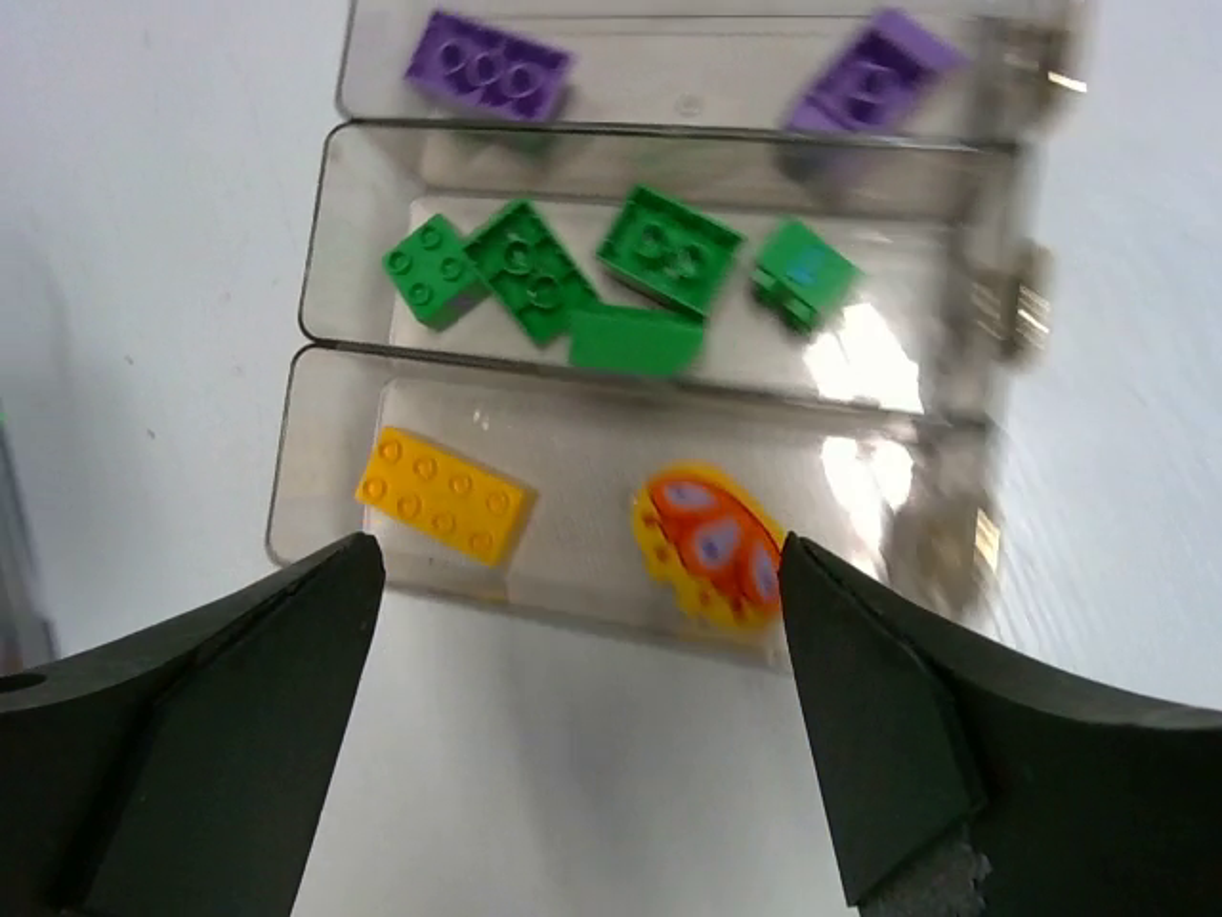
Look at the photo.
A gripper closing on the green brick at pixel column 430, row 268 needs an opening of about 1.2 in.
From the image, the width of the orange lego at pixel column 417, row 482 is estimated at 1.2 in.
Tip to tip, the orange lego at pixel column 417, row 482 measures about 2.6 in.
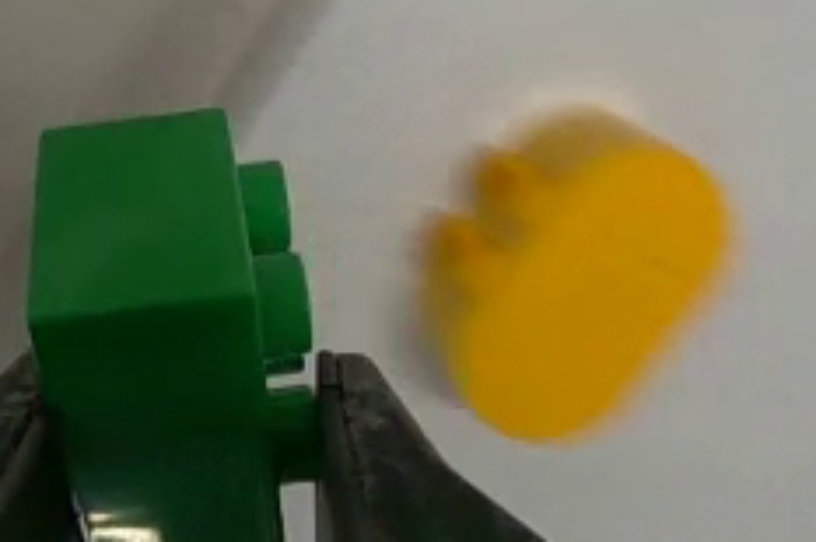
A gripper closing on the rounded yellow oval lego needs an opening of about 2.3 in.
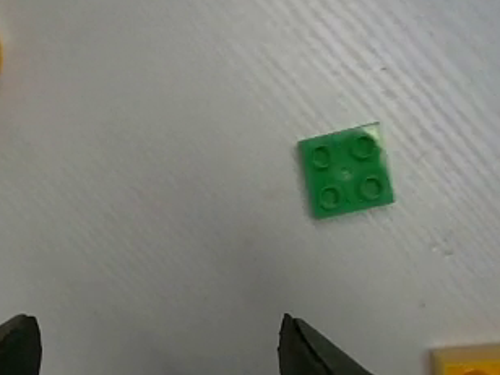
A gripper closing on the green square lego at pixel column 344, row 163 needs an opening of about 1.2 in.
